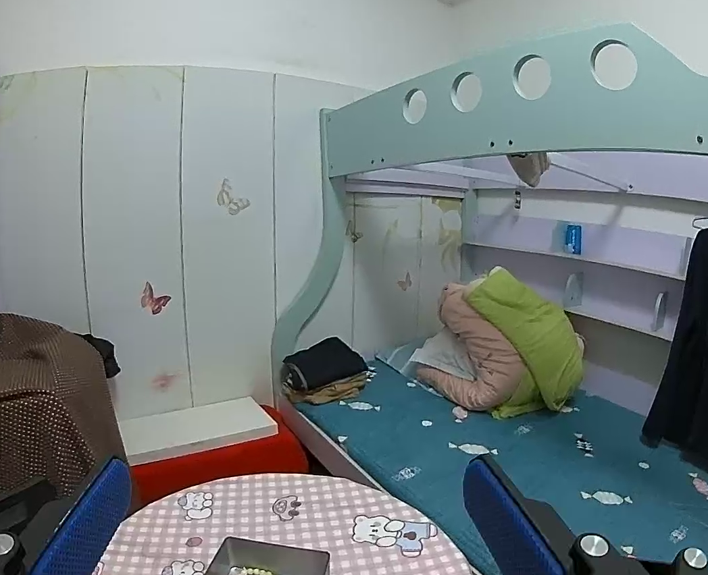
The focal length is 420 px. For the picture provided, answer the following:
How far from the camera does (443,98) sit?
115.7 cm

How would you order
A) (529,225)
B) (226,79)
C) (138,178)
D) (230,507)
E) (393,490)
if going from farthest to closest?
(529,225), (226,79), (138,178), (393,490), (230,507)

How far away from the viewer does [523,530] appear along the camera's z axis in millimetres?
82

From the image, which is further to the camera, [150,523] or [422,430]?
[422,430]

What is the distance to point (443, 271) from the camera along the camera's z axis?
229.0 centimetres

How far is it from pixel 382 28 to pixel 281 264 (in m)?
1.387

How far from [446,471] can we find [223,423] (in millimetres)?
873

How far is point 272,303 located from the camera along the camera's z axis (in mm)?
1790

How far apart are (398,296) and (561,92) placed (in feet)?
4.730

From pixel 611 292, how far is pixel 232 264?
64.72 inches

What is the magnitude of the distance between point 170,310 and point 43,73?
3.742 ft

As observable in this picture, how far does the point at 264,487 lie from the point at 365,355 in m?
1.413

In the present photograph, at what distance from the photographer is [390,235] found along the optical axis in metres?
2.066

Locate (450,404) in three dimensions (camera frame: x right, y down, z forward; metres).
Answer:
(0.408, 0.472, 1.654)

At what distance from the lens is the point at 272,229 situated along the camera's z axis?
174.3 centimetres

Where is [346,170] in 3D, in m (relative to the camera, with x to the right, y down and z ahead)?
(-0.023, -0.485, 1.683)

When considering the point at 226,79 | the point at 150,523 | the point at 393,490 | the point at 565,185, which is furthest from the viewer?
the point at 565,185

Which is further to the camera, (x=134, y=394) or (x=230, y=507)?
(x=134, y=394)

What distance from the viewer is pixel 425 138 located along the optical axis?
4.139 ft

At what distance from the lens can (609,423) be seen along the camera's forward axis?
55.74 inches

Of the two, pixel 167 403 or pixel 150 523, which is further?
pixel 167 403

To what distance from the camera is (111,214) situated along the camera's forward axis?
1378mm

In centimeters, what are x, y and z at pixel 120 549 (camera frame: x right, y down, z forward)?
(-34.8, 39.4, 46.9)
